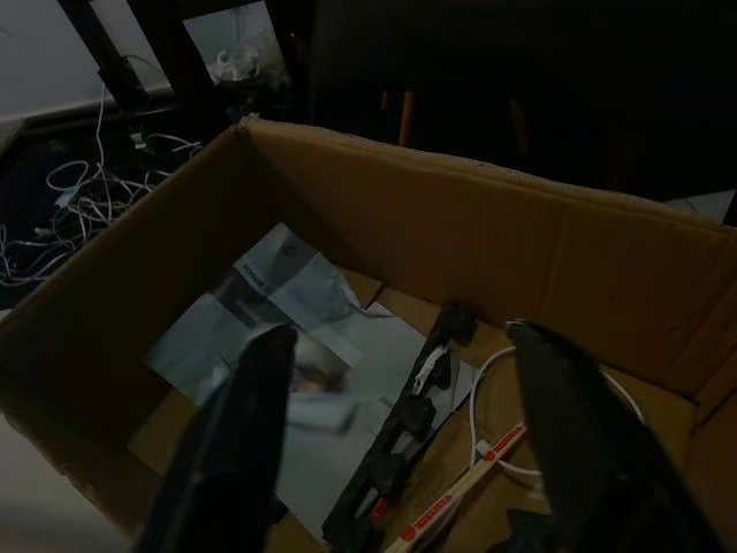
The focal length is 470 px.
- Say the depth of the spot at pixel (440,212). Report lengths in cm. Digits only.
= 27
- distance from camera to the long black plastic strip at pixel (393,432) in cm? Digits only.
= 27
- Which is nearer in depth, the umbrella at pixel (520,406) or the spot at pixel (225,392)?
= can't see any umbrella
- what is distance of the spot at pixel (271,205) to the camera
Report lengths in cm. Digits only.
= 37
